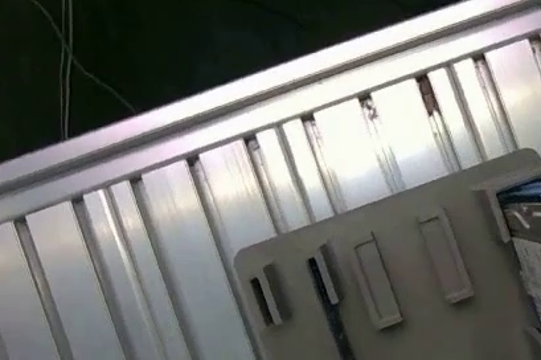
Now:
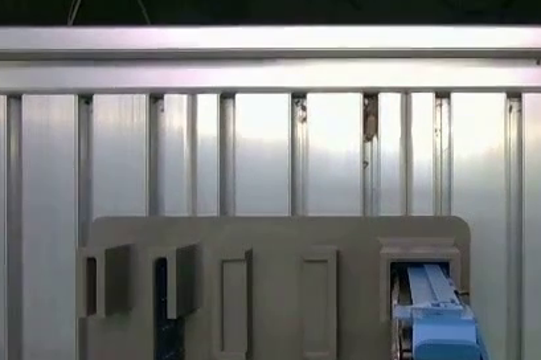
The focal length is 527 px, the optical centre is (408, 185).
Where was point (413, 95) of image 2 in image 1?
[455, 66]
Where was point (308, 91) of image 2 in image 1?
[371, 91]
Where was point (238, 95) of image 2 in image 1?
[316, 114]
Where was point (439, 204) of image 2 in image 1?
[507, 144]
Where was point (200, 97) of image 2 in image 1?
[285, 126]
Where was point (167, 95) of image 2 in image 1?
[258, 134]
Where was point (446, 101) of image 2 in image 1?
[481, 61]
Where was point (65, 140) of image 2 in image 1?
[188, 199]
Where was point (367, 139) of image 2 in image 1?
[429, 114]
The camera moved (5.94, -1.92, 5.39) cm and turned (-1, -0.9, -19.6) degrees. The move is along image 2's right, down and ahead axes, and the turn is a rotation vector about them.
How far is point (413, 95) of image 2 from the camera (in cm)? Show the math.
In image 1: (455, 66)
Lens distortion: small
Corrected for the turn = (455, 66) rotated by (1, 0.9, 19.6) degrees = (502, 80)
Shift in x = 502 − 413 = 89 px
Pixels from centre = 502 − 408 = 94 px
Depth = (focal length × move right − pixels from centre × move ahead) / shift = (527 × 5.94 − 94 × 5.39) / 89 = (3130.38 − 506.66) / 89 = 2623.72 / 89 = 29.5 cm
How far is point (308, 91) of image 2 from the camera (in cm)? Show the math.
In image 1: (371, 91)
Lens distortion: small
Corrected for the turn = (371, 91) rotated by (1, 0.9, 19.6) degrees = (414, 76)
Shift in x = 414 − 308 = 106 px
Pixels from centre = 414 − 408 = 6 px
Depth = (focal length × move right − pixels from centre × move ahead) / shift = (527 × 5.94 − 6 × 5.39) / 106 = (3130.38 − 32.34) / 106 = 3098.04 / 106 = 29.2 cm
